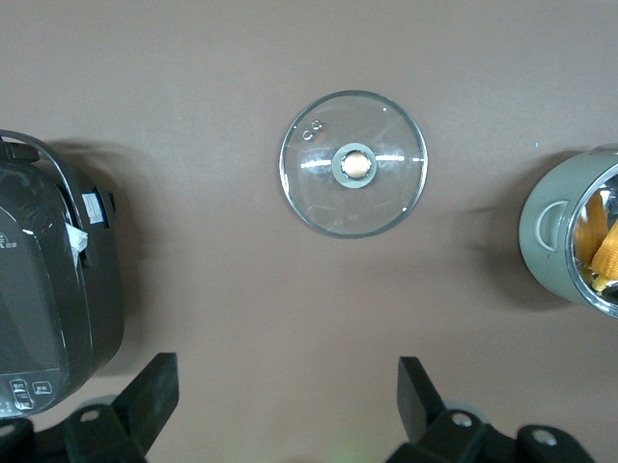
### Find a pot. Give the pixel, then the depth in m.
(545, 236), 0.54 meters

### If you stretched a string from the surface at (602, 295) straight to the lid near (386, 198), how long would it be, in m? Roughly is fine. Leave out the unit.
0.34

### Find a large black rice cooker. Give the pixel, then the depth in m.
(49, 279), 0.46 meters

